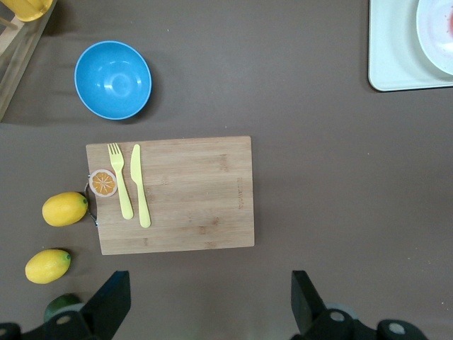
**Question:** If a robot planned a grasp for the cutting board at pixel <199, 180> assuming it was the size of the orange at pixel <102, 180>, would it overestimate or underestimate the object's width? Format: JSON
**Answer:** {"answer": "underestimate"}

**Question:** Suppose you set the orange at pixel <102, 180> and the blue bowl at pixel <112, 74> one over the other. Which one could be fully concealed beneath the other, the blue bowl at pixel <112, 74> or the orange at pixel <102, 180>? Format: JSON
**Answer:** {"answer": "the orange"}

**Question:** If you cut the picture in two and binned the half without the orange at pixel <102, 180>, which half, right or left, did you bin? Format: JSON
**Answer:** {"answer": "right"}

